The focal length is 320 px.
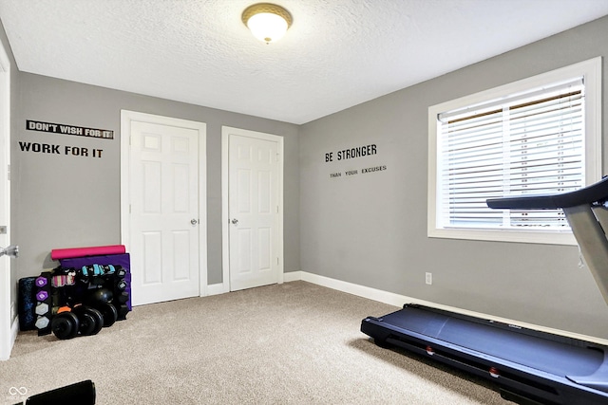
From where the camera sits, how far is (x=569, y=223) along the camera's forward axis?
1.41 metres

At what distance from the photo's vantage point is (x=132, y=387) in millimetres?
2008

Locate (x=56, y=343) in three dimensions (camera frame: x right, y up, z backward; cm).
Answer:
(-206, -118, -266)

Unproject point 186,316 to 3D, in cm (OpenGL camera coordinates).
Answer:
(-124, -120, -338)

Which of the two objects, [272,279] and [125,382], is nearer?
[125,382]

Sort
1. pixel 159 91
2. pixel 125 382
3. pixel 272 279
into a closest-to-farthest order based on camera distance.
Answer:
1. pixel 125 382
2. pixel 159 91
3. pixel 272 279

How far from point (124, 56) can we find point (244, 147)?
195 cm

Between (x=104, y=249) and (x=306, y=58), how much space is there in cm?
284

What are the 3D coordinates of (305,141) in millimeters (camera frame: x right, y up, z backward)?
(23, 963, -5074)

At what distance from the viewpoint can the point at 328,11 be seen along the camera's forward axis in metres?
2.22

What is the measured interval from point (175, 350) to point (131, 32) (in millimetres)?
2509

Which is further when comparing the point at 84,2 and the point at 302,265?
the point at 302,265

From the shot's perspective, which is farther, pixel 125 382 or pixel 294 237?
pixel 294 237

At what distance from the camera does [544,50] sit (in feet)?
8.48

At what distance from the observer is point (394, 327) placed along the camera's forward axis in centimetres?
252

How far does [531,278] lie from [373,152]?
210cm

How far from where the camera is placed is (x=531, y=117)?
2.73 metres

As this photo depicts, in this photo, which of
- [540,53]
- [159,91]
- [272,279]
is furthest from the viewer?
[272,279]

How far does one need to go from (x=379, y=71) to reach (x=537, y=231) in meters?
2.01

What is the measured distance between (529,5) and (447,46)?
0.62m

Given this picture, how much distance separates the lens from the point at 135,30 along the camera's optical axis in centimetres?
244

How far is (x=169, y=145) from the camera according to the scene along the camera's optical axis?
157 inches

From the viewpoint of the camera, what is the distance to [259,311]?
353 centimetres
